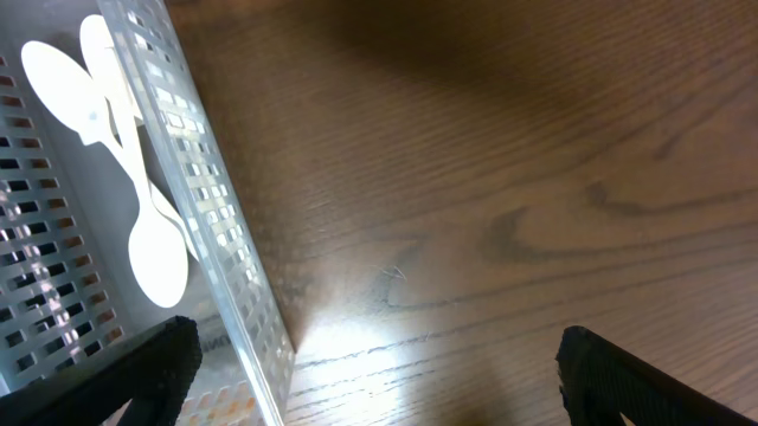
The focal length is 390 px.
Query: Left of the end effector or right of it, where's the white spoon at pixel x=64, y=88?
Options: left | right
Result: left
Query: What forward advance puts the fingertips level with the white spoon at pixel x=64, y=88?
Options: 102 millimeters | 176 millimeters
Result: 176 millimeters
Query: camera image wise should i go up or down to be aiming at the white spoon at pixel x=64, y=88
Options: down | up
Result: up
